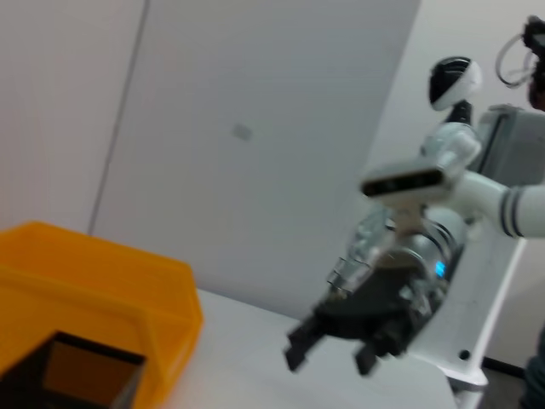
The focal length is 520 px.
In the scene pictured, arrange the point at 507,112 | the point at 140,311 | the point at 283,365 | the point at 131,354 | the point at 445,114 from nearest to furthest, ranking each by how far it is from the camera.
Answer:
1. the point at 131,354
2. the point at 140,311
3. the point at 283,365
4. the point at 507,112
5. the point at 445,114

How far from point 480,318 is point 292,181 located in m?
1.381

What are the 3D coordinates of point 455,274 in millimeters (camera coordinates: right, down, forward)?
(701, 253, 1946)

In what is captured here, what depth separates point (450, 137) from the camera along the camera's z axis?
183.0 cm

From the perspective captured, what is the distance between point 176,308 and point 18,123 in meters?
0.264

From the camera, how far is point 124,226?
0.855 metres

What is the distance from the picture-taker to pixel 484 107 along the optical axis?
2299 millimetres

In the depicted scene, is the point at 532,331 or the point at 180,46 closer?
the point at 180,46

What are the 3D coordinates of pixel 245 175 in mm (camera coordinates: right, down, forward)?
(-34, -51, 828)

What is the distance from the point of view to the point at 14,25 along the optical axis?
0.506 meters

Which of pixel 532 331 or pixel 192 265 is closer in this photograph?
pixel 192 265

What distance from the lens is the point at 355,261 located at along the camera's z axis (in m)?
1.927

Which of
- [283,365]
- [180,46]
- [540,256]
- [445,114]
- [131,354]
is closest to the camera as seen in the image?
[131,354]

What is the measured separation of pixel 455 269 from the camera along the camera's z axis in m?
1.948

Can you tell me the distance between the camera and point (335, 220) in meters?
0.832

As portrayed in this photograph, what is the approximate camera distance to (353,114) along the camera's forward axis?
0.802 meters

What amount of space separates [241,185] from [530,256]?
90.00 inches

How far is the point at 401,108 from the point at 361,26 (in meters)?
1.582

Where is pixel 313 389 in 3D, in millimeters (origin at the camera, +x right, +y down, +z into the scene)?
(55, 213, 608)

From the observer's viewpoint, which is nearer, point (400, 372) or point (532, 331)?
point (400, 372)

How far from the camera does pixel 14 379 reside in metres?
0.324

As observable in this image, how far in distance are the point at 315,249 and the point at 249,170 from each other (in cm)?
16.7

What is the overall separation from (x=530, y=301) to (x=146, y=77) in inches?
99.44
